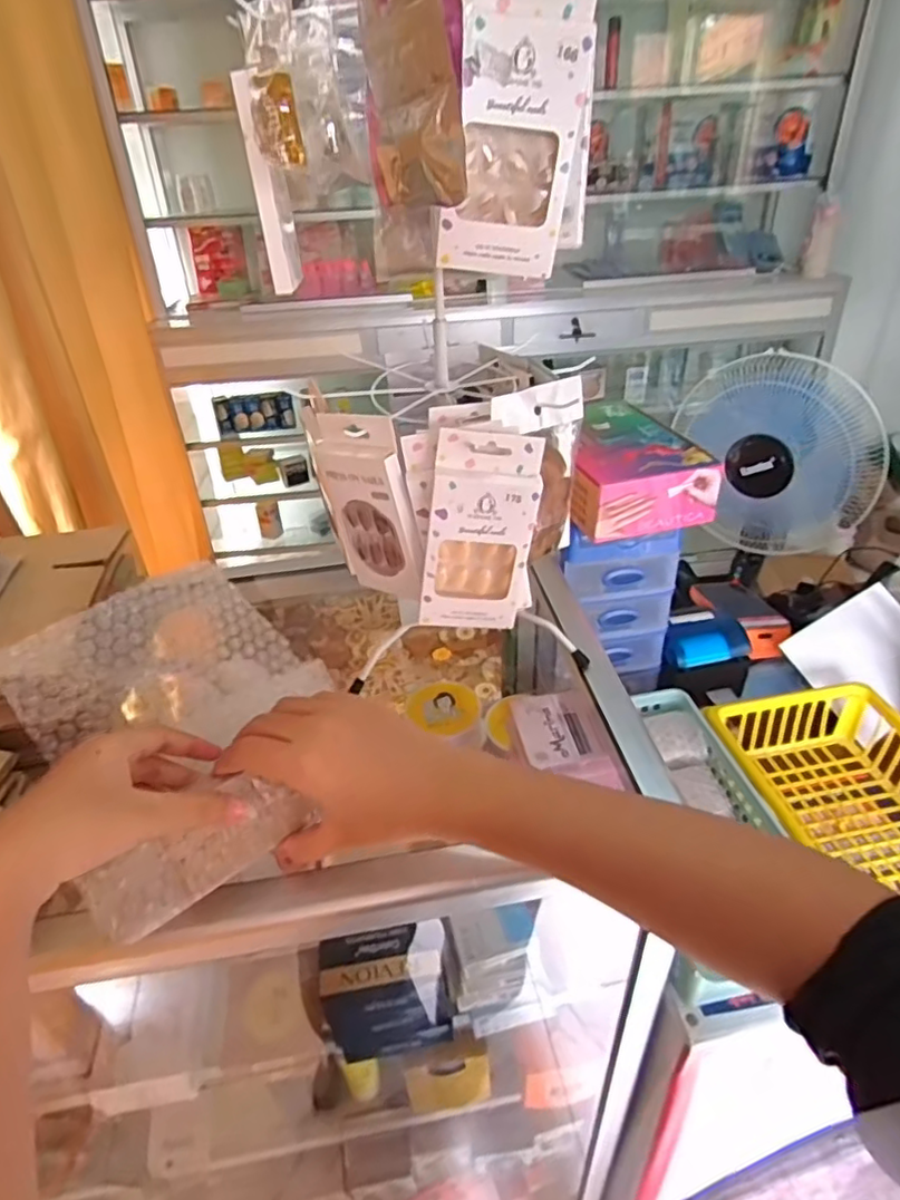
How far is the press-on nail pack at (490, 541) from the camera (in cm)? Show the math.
Edge pixels: (491, 430), (470, 629)
True span ≈ 13.4 cm
Span in the image = sqrt((491 - 470)^2 + (629 - 430)^2) = 200 px
Focal length ≈ 660 px
Distance from the camera = focal length * true span / span in the image = 660 * 13.4 / 200 = 44.2 cm
